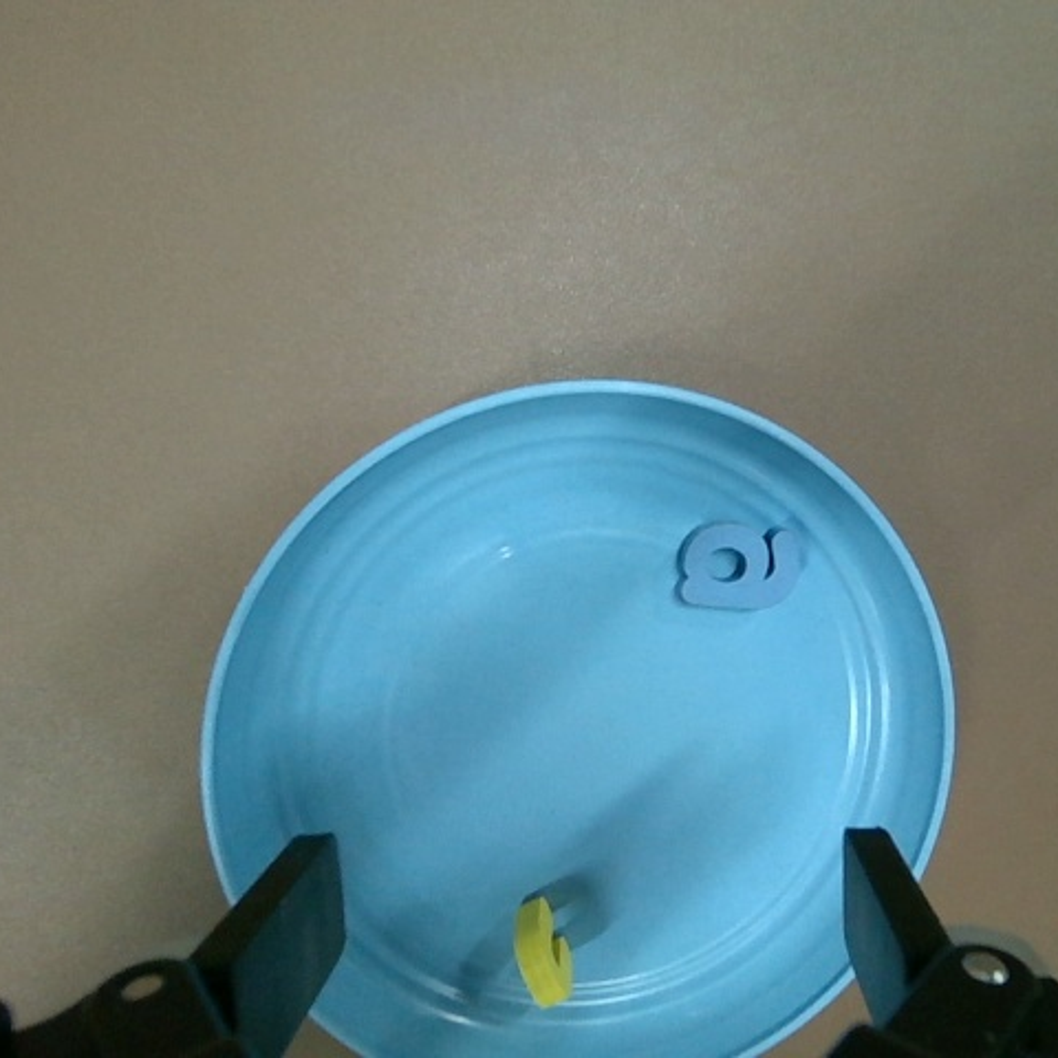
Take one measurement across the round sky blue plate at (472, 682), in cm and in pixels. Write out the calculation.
True span ≈ 19.5 cm
Edges: (208, 719), (951, 719)
Apparent span = 951 − 208 = 743 px
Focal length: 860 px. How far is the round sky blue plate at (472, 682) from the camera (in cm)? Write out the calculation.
Depth = focal length × true span / apparent span = 860 × 19.5 / 743 = 22.6 cm
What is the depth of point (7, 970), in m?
0.228
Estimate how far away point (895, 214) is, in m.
0.247
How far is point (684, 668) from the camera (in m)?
0.247
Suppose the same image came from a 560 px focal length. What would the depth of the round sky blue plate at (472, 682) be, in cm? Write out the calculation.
Depth = focal length × true span / apparent span = 560 × 19.5 / 743 = 14.7 cm
